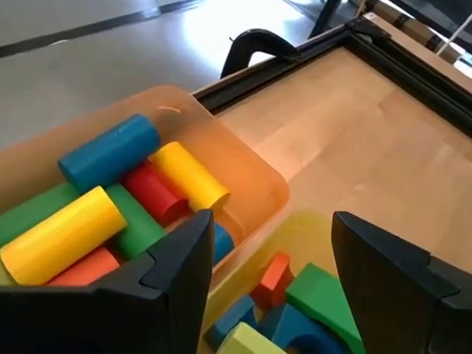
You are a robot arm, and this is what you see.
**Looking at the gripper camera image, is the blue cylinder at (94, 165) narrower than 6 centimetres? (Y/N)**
Y

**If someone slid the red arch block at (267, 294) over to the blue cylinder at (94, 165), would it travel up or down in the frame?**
Up

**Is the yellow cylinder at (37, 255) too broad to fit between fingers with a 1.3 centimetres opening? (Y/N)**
Y

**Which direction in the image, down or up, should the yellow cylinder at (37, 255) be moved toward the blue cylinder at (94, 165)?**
Up

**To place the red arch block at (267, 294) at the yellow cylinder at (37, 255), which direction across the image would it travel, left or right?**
Left

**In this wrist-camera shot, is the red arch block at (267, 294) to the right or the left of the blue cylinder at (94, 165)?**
Right

